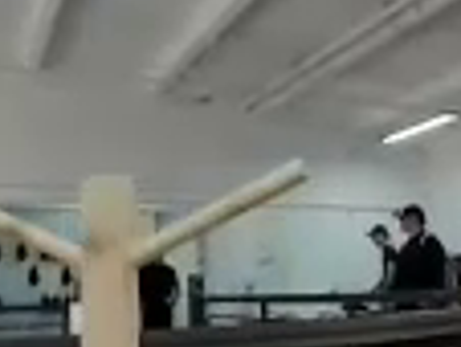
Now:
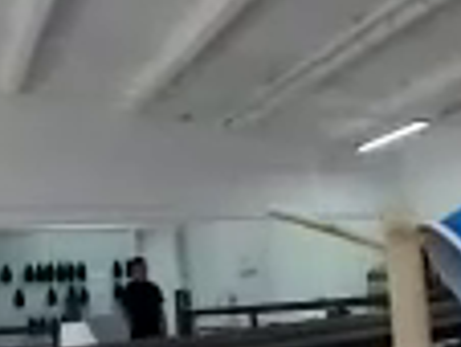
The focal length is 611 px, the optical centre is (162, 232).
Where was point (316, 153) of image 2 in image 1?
[342, 141]
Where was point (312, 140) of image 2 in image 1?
[338, 129]
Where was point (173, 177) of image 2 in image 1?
[195, 160]
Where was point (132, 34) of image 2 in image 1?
[153, 13]
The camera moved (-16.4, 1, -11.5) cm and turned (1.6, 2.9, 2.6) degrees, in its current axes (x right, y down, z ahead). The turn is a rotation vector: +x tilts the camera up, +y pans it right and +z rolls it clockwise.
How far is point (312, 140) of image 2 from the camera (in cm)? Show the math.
Match in image 1: (338, 129)
Lens distortion: too large to triangulate
Depth ≈ 732.7 cm
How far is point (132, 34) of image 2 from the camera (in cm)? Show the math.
Match in image 1: (153, 13)
Lens distortion: too large to triangulate
Depth ≈ 568.6 cm
